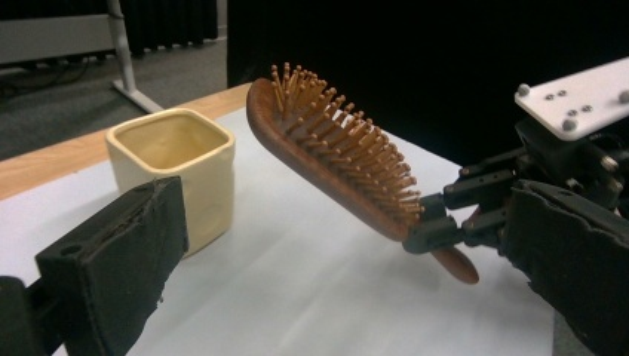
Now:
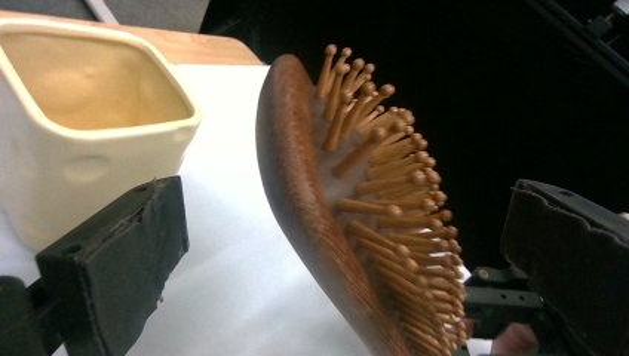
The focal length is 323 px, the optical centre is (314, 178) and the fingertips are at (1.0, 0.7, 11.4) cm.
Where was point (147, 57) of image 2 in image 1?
[191, 117]
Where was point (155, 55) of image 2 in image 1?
[194, 114]
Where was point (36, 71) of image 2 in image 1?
[138, 150]
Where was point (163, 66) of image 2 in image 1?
[202, 117]
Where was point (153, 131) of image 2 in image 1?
[208, 156]
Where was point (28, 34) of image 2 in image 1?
[127, 131]
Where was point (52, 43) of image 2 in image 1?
[140, 131]
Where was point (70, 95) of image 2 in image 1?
[158, 157]
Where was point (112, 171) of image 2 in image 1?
[194, 189]
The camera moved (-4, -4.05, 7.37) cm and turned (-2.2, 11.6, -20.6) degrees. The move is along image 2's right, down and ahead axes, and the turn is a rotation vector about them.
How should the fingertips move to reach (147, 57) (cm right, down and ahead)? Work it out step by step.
Same point in image 1: (191, 117)
Lens distortion: small
Without the rotation = (191, 117) rotated by (2.2, -11.6, 20.6) degrees = (145, 41)
Parallax in y = 41 - 57 = -16 px
Pixels from centre = 41 - 178 = -137 px
Depth = (focal length * move down - pixels from centre * move ahead) / parallax = (323 * (-4.05) - (-137) * 7.37) / (-16) = (-1308.15 - (-1009.69)) / (-16) = -298.46 / (-16) = 18.7 cm
Right of the camera = (x - centre x) * depth / focal length = (147 - 314) * 18.7 / 323 = -9.7 cm
Down from the camera = (y - centre y) * depth / focal length = (57 - 178) * 18.7 / 323 = -7.0 cm
Offset = (right, down, depth) - fingertips = (-9.7, -7.0, 18.7) - (1.0, 0.7, 11.4) = (-10.7, -7.7, 7.3) cm
Between the fingers? no
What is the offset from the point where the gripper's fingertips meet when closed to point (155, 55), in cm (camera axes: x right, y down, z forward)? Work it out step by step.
Same point in image 1: (194, 114)
Lens distortion: small
Without the rotation = (194, 114) rotated by (2.2, -11.6, 20.6) degrees = (149, 40)
Parallax in y = 40 - 55 = -15 px
Pixels from centre = 40 - 178 = -138 px
Depth = (focal length * move down - pixels from centre * move ahead) / parallax = (323 * (-4.05) - (-138) * 7.37) / (-15) = (-1308.15 - (-1017.06)) / (-15) = -291.09 / (-15) = 19.4 cm
Right of the camera = (x - centre x) * depth / focal length = (155 - 314) * 19.4 / 323 = -9.5 cm
Down from the camera = (y - centre y) * depth / focal length = (55 - 178) * 19.4 / 323 = -7.4 cm
Offset = (right, down, depth) - fingertips = (-9.5, -7.4, 19.4) - (1.0, 0.7, 11.4) = (-10.5, -8.1, 8.0) cm
Between the fingers? no
